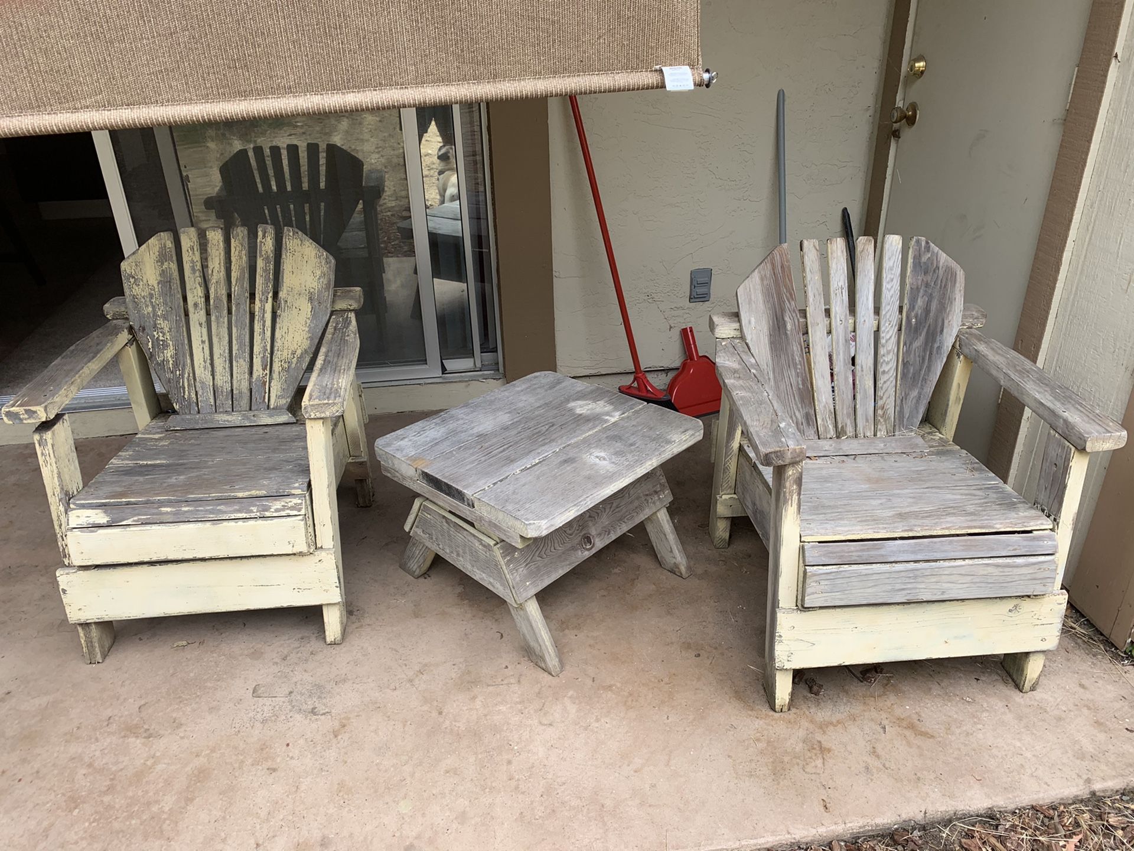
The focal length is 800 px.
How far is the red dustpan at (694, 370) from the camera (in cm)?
311.1
